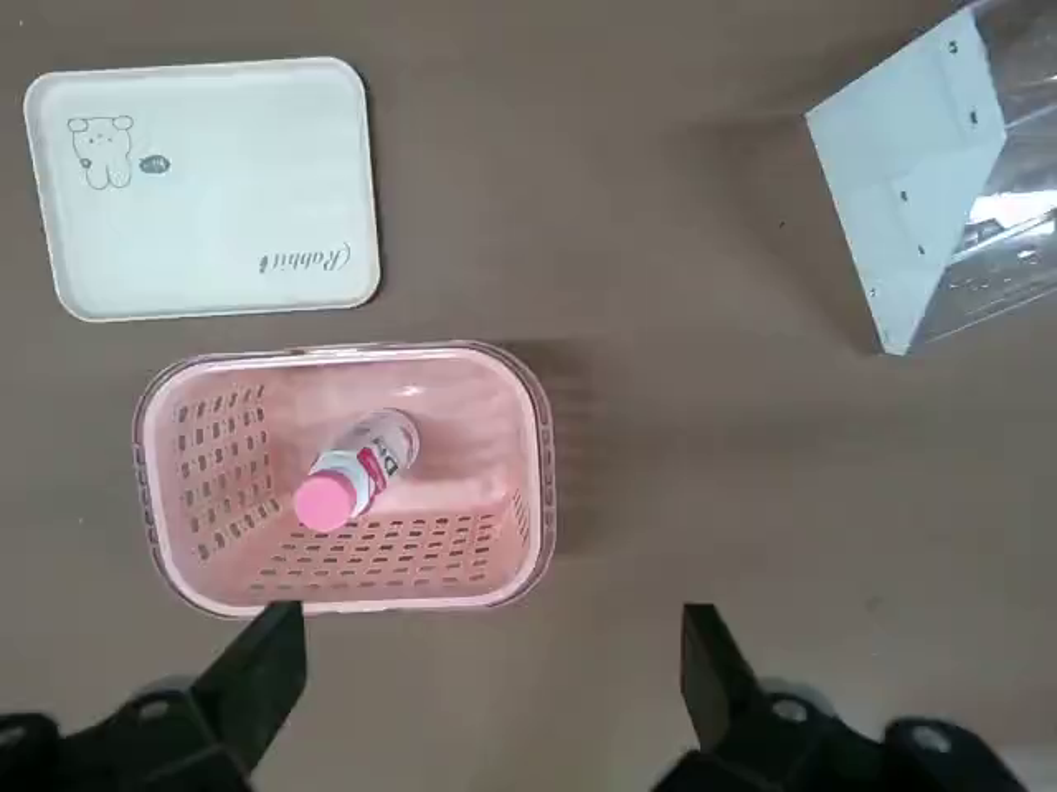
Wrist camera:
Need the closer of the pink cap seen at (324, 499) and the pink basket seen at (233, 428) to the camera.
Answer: the pink cap
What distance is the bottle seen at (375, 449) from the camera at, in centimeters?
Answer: 49.6 centimeters
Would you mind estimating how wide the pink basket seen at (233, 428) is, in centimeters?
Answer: 19.9 centimeters
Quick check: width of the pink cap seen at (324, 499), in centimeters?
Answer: 3.8 centimeters
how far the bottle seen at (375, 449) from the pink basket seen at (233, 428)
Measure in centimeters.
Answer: 15.2 centimeters
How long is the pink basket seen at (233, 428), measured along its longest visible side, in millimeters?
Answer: 297 millimeters
